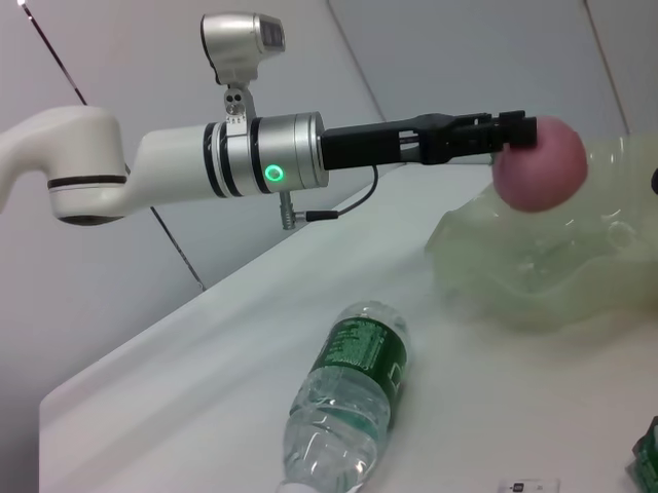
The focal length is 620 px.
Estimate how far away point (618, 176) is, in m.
0.502
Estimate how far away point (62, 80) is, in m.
0.790
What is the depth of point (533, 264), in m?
0.495
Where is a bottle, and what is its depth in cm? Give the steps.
Location: (334, 439)
Opposite edges: (299, 389), (390, 414)
Size in pixels = sqrt((390 - 299)^2 + (414 - 389)^2) = 94 px
Actual size ≈ 6.0 cm
Depth = focal length * actual size / size in pixels = 620 * 6.0 / 94 = 39.6 cm
